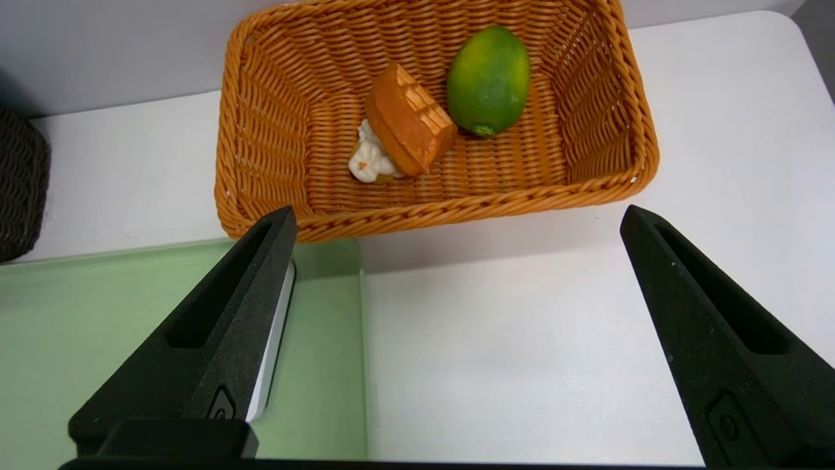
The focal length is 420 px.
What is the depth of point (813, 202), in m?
0.332
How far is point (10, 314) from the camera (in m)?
0.377
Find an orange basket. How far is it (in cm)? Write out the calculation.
Pixel: (456, 207)
Opposite edges: (218, 132), (642, 84)
Size in pixels = √((642 − 218)² + (132 − 84)²) = 427 px
Physical size ≈ 29.5 cm
Distance = focal length × physical size / size in pixels = 420 × 29.5 / 427 = 29.0 cm
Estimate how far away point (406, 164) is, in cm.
29.8
